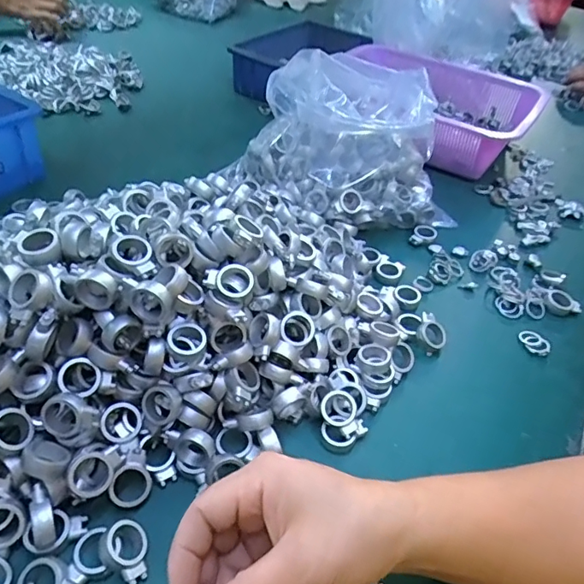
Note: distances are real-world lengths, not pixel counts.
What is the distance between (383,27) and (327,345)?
26.65 inches

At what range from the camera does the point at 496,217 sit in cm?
58.6

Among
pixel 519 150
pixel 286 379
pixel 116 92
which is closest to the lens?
pixel 286 379

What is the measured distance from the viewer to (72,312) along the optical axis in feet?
1.053

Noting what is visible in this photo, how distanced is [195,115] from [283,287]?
0.514m

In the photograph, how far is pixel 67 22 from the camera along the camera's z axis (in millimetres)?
968

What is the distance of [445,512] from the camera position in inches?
9.73

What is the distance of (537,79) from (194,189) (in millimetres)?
714

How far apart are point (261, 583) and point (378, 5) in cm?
88.5

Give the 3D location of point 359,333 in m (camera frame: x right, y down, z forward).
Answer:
(0.055, 0.034, 0.405)

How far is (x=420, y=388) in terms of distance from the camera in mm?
404

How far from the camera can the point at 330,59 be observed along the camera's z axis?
52.4 cm

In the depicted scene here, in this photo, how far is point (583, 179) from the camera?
2.190 feet

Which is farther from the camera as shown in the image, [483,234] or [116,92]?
[116,92]

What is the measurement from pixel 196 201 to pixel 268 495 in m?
0.267

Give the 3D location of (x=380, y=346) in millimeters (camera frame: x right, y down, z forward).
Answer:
(71, 44, 396)

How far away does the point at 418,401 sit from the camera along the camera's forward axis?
392 millimetres

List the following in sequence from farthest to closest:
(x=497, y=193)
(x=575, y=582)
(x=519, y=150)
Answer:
(x=519, y=150), (x=497, y=193), (x=575, y=582)

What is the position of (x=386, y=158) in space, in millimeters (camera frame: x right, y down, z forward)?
(102, -143, 532)

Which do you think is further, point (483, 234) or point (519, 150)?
point (519, 150)

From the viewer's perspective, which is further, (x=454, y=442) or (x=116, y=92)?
(x=116, y=92)

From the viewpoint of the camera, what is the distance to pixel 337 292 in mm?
388

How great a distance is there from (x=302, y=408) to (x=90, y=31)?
0.934 meters
